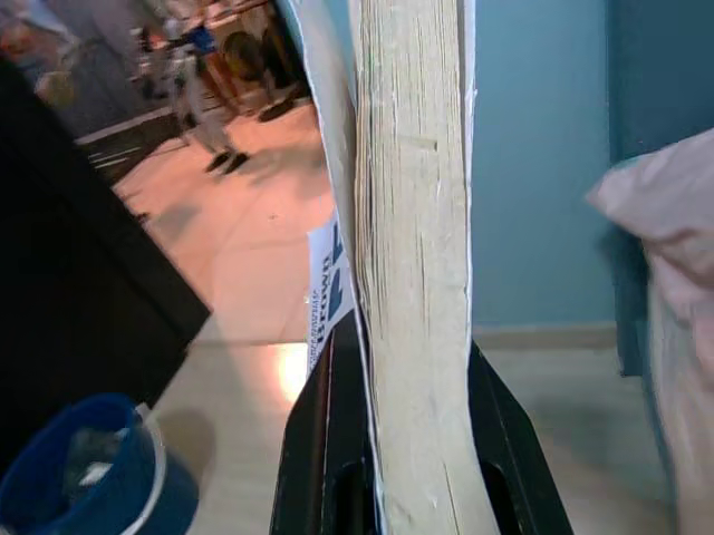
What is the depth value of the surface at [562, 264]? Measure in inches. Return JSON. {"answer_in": 34.0}
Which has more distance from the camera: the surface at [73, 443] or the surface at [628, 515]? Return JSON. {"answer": "surface at [73, 443]"}
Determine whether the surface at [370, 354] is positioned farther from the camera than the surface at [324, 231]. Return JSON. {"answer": false}
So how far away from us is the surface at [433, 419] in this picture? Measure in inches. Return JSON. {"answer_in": 2.6}
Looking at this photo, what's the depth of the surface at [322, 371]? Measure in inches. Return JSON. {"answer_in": 3.1}
